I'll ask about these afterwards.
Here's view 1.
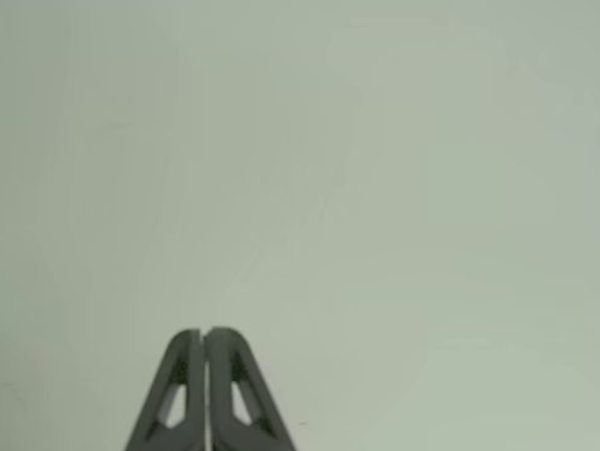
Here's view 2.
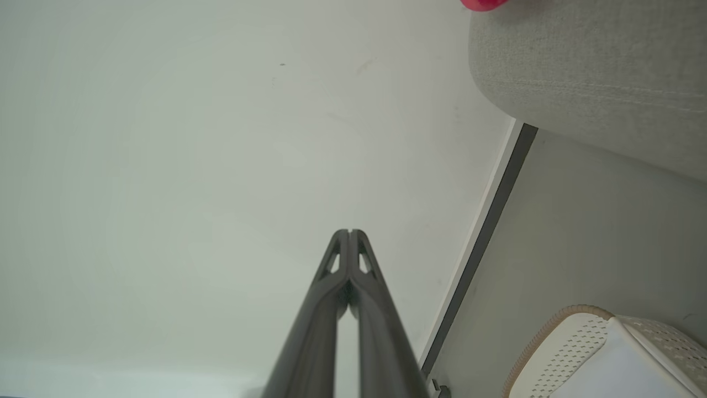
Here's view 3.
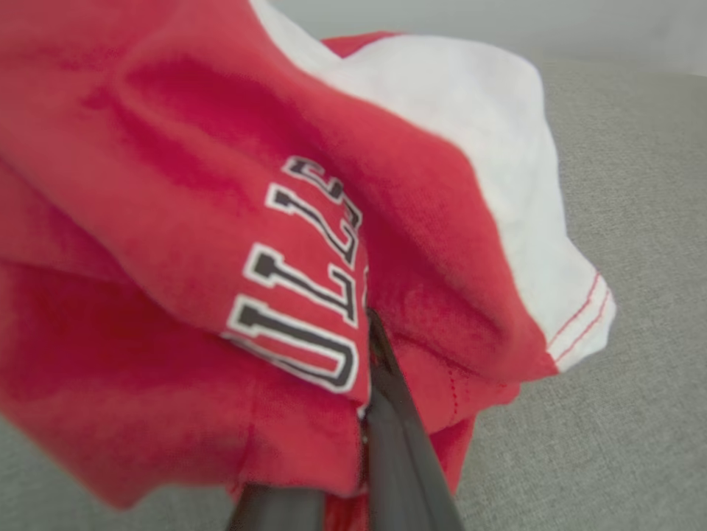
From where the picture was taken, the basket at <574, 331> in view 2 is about 39.1 cm away.
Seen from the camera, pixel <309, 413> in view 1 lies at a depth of 79.8 cm.
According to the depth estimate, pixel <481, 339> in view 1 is 77.2 cm from the camera.
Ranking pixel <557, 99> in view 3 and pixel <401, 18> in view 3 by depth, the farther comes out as pixel <401, 18> in view 3.
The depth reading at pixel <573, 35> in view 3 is 46.9 cm.
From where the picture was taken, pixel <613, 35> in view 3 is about 47.4 cm away.
